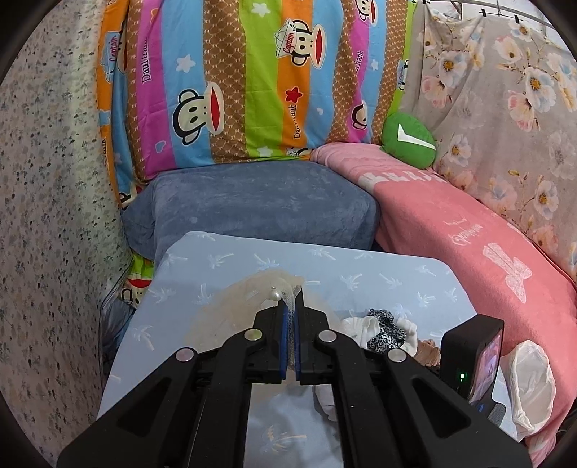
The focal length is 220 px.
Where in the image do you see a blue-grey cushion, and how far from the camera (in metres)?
(252, 201), 0.600 metres

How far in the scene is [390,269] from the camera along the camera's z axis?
0.45 metres

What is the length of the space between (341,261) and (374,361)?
38.0 centimetres

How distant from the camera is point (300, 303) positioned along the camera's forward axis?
0.349 feet

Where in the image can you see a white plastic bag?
(530, 385)

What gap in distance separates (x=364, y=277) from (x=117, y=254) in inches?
29.94

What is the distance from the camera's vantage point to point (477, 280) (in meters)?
0.43

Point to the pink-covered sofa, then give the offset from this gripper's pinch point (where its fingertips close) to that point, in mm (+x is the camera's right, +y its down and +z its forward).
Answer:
(469,230), offset (589, -51, 441)

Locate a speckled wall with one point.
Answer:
[54,216]

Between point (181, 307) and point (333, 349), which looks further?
point (181, 307)

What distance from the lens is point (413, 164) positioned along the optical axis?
1.07 m

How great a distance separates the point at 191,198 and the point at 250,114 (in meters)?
0.38

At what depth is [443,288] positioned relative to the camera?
0.41 metres

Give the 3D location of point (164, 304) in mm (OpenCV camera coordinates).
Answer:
(-211, 113, 306)

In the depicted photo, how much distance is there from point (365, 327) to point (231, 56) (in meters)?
0.80

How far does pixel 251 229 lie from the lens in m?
0.53

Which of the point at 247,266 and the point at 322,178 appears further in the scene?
the point at 322,178

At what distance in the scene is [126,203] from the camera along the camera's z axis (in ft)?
2.13

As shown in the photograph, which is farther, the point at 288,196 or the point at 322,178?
the point at 322,178

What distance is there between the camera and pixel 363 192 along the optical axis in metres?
0.78

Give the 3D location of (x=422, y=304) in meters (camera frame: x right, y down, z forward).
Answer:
(0.254, 0.137, 0.371)
